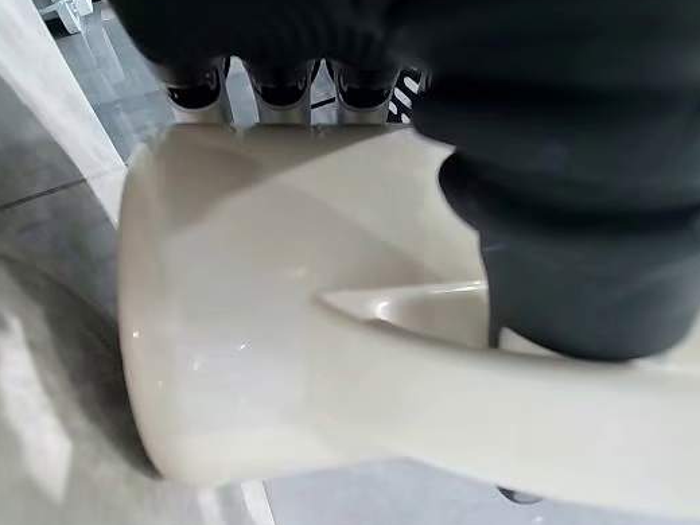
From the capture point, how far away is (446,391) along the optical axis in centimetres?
8.1

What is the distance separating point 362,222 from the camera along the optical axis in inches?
3.73

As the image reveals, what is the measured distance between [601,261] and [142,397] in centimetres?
8.9

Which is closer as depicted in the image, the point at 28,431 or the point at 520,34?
the point at 520,34

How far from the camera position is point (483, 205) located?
65 millimetres

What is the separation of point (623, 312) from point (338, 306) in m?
0.050

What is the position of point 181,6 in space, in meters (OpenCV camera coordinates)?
(-0.027, -0.042, 0.071)

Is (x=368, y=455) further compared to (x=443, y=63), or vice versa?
(x=368, y=455)

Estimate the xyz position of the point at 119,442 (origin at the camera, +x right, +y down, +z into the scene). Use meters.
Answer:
(-0.055, 0.043, 0.098)

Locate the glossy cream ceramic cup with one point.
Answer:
[257, 330]

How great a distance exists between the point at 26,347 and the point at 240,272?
42 mm

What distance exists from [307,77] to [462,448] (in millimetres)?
111

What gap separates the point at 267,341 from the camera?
0.090 metres

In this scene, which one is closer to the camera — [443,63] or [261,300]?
[443,63]

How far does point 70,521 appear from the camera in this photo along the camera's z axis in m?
0.070

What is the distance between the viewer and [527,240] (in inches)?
2.45

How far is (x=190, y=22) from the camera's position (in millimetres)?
74

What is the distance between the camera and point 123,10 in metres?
0.074
